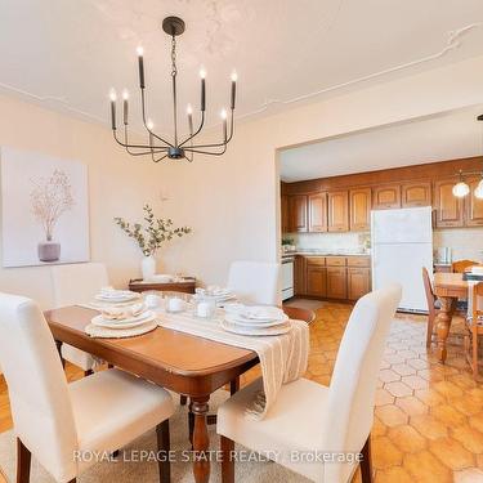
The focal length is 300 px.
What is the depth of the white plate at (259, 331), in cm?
131.5
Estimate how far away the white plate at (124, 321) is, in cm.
142.7
